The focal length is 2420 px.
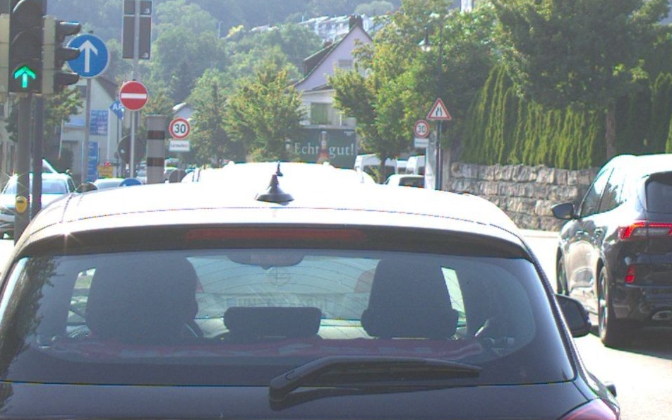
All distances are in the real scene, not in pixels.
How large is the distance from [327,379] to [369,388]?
0.27 m

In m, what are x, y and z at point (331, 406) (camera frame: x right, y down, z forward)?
(-0.01, 0.40, 4.91)

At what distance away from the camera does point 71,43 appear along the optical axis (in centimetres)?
2877

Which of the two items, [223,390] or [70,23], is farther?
[70,23]

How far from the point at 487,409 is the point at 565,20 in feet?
187

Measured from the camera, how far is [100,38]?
32705 mm

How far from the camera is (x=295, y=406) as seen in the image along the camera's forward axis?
4931 mm

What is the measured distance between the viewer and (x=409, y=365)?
5.40m

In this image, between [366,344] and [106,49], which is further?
[106,49]

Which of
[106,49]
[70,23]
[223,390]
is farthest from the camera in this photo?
[106,49]

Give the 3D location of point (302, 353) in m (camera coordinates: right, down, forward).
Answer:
(-0.08, 0.32, 5.38)

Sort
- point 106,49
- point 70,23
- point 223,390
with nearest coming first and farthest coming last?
point 223,390 < point 70,23 < point 106,49

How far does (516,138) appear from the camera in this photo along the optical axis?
7827 cm

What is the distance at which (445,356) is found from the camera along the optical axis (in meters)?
5.45

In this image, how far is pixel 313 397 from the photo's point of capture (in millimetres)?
4887

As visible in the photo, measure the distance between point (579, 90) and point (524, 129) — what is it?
48.1 feet

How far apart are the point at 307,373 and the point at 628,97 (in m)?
56.8

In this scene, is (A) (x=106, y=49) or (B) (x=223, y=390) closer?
(B) (x=223, y=390)

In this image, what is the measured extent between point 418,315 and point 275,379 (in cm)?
116

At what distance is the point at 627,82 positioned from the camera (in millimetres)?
61602

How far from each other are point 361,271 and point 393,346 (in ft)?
1.23

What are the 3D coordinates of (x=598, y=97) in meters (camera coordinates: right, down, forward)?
(6.68, -2.85, 61.84)

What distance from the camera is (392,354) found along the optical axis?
5378mm
